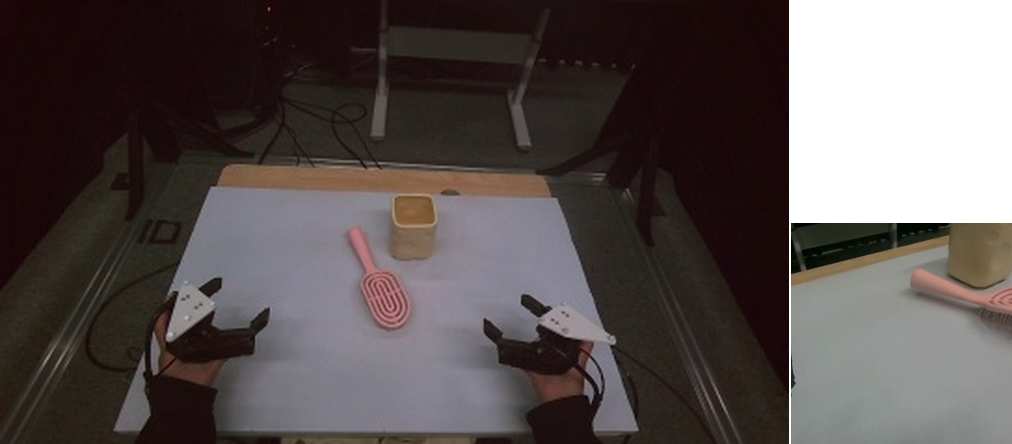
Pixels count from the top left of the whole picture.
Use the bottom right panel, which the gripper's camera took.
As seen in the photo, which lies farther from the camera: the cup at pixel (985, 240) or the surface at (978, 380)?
cup at pixel (985, 240)
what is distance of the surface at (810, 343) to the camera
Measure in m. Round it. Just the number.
0.27
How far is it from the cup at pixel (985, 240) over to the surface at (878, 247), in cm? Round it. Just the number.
199
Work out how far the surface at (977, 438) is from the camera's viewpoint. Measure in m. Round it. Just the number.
0.19
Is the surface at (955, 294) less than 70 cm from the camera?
Yes.
